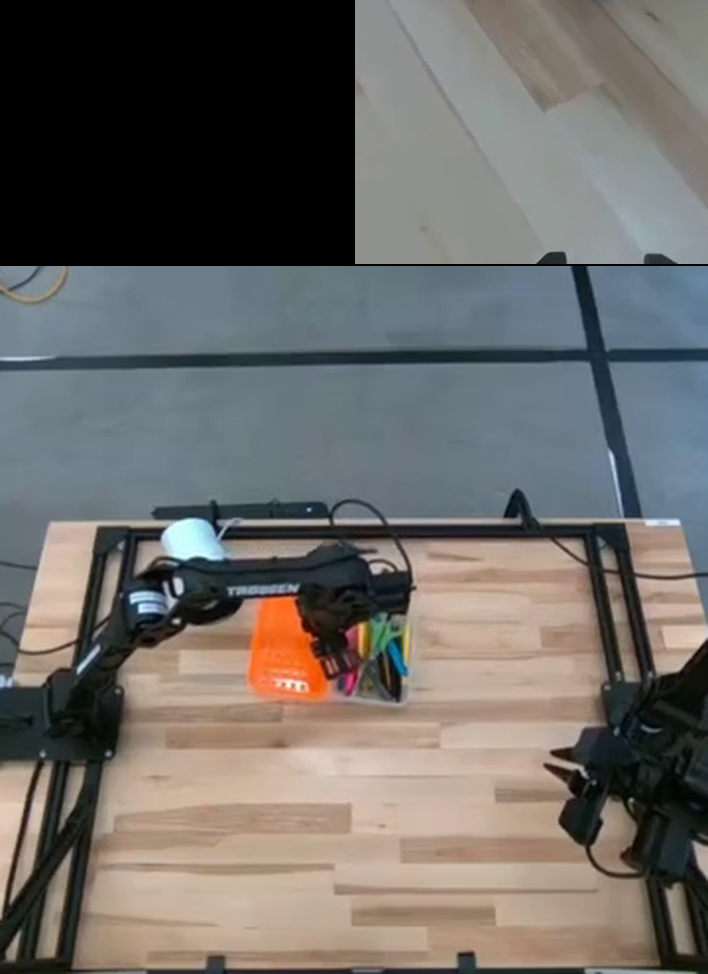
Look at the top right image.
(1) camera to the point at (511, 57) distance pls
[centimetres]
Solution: It's roughly 32.8 centimeters from the lens.
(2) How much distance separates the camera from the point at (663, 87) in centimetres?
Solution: Looks like 30.7 centimeters.
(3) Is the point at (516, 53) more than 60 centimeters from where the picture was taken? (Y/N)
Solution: N.
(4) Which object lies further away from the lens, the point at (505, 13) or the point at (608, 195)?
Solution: Farther: the point at (505, 13)
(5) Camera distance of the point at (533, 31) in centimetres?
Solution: 33.8 centimeters from the camera.
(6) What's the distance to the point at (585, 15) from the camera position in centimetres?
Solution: Estimated at 34.2 centimeters.
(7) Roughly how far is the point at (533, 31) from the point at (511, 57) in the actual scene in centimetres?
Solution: ~2.6 centimeters
